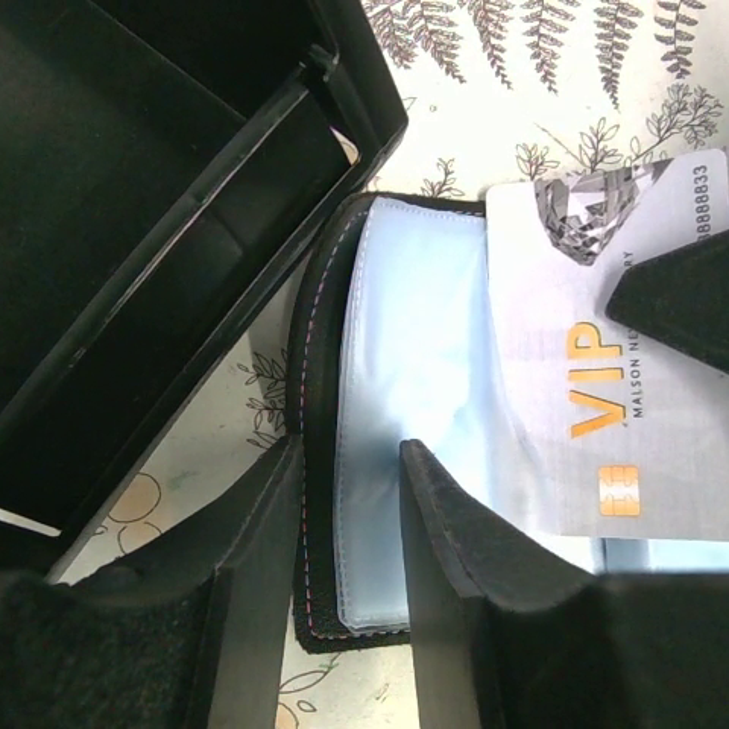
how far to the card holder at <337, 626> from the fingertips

0.038 m

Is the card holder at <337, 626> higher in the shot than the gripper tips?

No

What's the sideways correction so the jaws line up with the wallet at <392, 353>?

Right 0.009 m

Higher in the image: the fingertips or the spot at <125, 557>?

The fingertips

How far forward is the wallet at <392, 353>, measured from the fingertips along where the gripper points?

0.016 m

